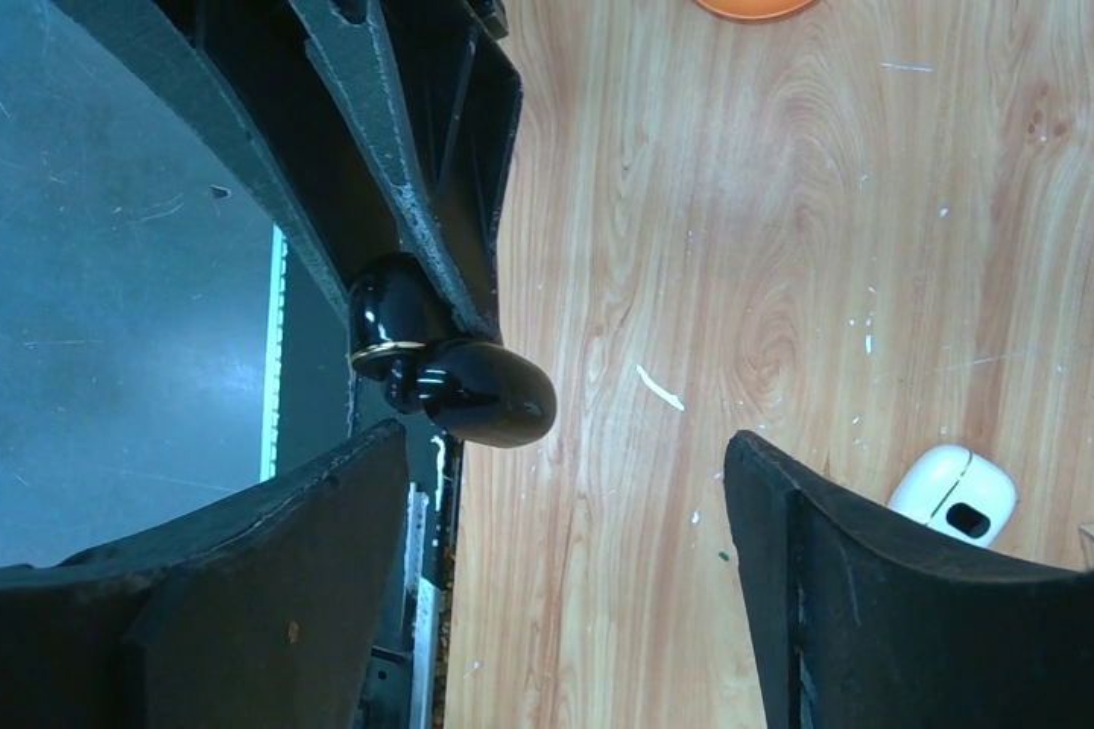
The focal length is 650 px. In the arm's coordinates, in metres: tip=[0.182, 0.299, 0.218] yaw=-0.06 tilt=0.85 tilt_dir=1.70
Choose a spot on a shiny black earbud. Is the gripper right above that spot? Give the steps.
Shiny black earbud: at (452, 375)
Spot straight below the gripper: (667, 376)
Error right in the picture: about -0.023 m
Error up in the picture: about 0.016 m
Picture right, in the arm's axes = (cos(yaw), sin(yaw)) = (cos(-0.06), sin(-0.06)) = (0.998, -0.060)
Picture up, in the arm's axes = (-sin(yaw), cos(yaw)) = (0.060, 0.998)
Move = error right * picture right + error up * picture up = -0.023 * (0.998, -0.060) + 0.016 * (0.060, 0.998) = (-0.022, 0.017) m
Goal = tip + move = (0.182, 0.299) + (-0.022, 0.017) = (0.160, 0.316) m
Length of the move = sqrt((-0.022)^2 + 0.017^2) = 0.028 m
Lined up (within 0.02 m)? 0.028 >= 0.02, so no
